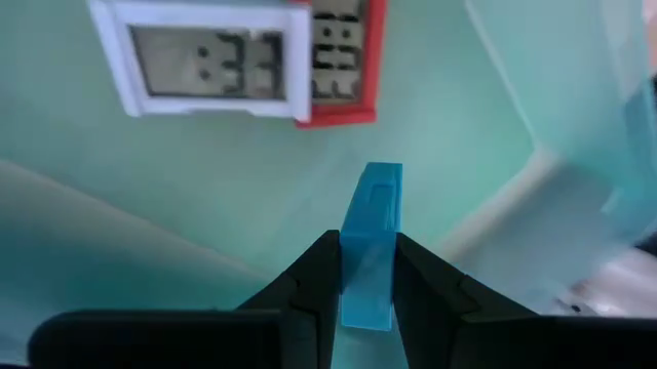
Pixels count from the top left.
Work out how much farther pixel x=224, y=245 lies from the camera than the small flat blue plastic block @ x=366, y=241 does. Measure in mm.
Around 90 mm.
Distance of pixel x=126, y=329 from camera < 60 mm?
Yes.
Is pixel x=285, y=226 farther from the camera than pixel x=160, y=168?
Yes.
Estimate, in the real 3D scene, the distance from the small flat blue plastic block @ x=366, y=241 to pixel x=90, y=165. Measure in mm.
Around 117 mm.
